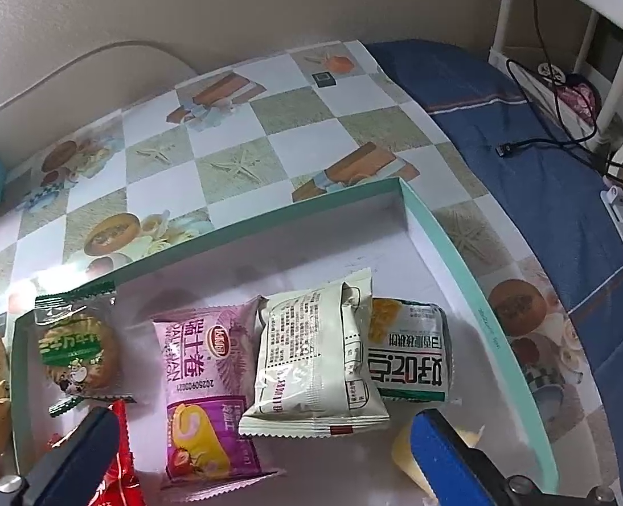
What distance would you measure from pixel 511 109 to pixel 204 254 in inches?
14.50

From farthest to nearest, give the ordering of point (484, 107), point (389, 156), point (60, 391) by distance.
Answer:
point (484, 107) → point (389, 156) → point (60, 391)

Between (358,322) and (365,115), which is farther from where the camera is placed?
(365,115)

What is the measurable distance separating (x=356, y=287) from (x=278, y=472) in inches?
3.83

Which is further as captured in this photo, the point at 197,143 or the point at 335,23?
the point at 335,23

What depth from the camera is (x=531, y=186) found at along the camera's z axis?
0.271m

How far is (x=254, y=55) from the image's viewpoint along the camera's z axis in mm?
379

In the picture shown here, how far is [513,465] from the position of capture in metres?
0.152

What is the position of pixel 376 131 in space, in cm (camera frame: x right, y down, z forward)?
(6.0, -10.9, 29.8)

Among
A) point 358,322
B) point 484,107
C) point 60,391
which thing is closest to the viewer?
point 358,322

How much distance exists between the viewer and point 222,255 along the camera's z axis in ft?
0.731

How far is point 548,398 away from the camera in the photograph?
0.579ft

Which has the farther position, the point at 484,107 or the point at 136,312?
the point at 484,107

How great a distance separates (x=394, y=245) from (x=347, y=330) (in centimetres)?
10.4

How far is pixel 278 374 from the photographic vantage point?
148mm

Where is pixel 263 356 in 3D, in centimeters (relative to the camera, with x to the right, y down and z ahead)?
(-2.2, 4.8, 15.9)

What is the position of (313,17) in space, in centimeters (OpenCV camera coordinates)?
(1.4, -29.5, 36.5)

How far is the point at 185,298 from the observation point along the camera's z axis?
21.7 centimetres

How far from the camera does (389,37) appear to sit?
1.365 feet

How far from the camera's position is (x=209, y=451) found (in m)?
0.134

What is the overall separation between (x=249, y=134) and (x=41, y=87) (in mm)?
262

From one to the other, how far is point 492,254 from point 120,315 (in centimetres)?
26.7

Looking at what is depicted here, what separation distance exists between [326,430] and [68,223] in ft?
0.929
